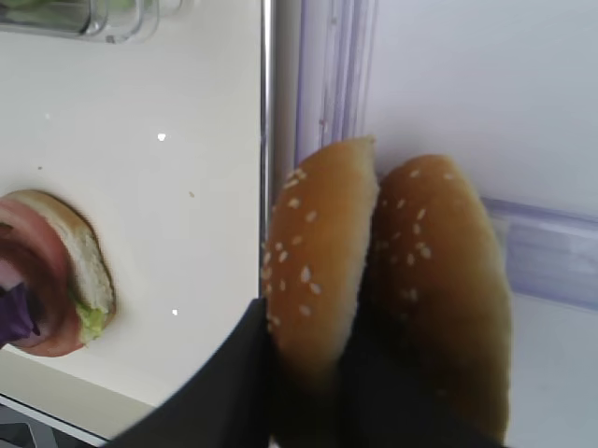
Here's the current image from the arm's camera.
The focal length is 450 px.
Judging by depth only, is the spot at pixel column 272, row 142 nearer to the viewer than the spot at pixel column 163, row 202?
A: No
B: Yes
B: Yes
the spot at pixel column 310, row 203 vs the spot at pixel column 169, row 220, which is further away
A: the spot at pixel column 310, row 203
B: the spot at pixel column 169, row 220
B: the spot at pixel column 169, row 220
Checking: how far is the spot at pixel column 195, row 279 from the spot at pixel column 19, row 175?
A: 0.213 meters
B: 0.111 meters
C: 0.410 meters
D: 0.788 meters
B: 0.111 meters
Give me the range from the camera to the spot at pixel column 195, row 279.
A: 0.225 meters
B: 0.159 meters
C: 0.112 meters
A: 0.225 meters
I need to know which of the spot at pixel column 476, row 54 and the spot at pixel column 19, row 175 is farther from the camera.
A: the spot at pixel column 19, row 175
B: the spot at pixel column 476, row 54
A: the spot at pixel column 19, row 175
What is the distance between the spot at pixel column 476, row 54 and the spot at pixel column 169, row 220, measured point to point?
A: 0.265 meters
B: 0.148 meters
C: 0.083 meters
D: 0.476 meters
B: 0.148 meters
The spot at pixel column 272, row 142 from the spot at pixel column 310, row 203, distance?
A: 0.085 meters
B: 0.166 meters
A: 0.085 meters
